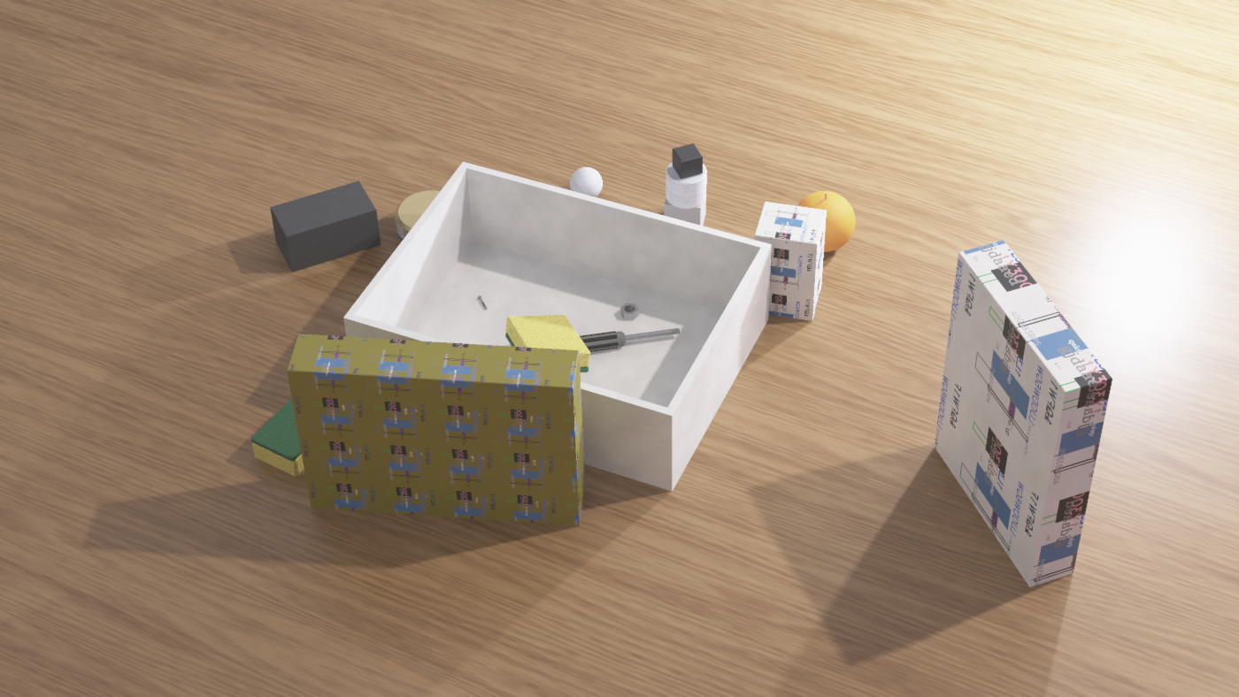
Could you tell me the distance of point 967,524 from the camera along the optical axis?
231.0 centimetres

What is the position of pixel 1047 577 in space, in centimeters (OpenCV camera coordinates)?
(45.2, 24.2, 224.4)

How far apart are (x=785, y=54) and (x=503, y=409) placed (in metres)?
0.935

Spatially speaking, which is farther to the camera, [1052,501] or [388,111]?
[388,111]

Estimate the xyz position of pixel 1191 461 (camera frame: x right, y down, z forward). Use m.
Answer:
(0.638, 0.126, 2.371)

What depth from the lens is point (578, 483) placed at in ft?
7.481

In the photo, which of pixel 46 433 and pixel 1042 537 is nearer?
pixel 1042 537

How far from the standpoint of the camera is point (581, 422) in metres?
2.280

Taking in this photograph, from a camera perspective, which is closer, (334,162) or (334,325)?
(334,325)

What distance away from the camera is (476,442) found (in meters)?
2.241

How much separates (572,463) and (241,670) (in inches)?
15.87

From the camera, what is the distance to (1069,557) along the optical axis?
2.235 metres

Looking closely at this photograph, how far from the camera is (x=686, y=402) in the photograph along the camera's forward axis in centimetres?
230.7

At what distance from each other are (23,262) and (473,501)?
730 millimetres

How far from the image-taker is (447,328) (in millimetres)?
2543

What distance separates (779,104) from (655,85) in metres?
0.172

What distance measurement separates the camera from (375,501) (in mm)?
2323
